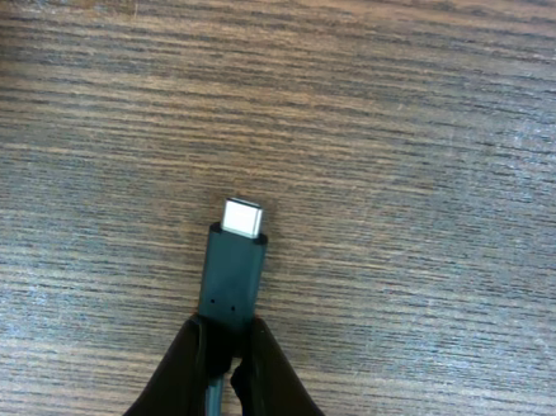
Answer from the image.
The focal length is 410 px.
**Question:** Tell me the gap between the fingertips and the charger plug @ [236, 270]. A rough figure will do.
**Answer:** Distance is 0.02 m.

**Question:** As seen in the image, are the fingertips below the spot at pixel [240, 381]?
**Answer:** No.

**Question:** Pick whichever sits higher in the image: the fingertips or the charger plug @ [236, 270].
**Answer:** The charger plug @ [236, 270] is higher in the image.

